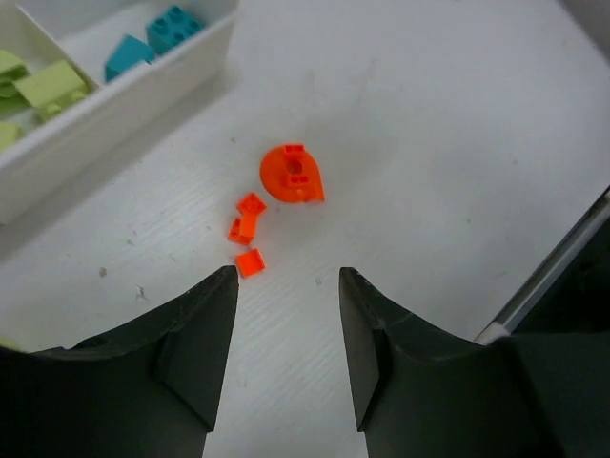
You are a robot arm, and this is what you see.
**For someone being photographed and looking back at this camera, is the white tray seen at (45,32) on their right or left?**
Right.

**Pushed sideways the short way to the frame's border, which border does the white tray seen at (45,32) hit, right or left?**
Left.

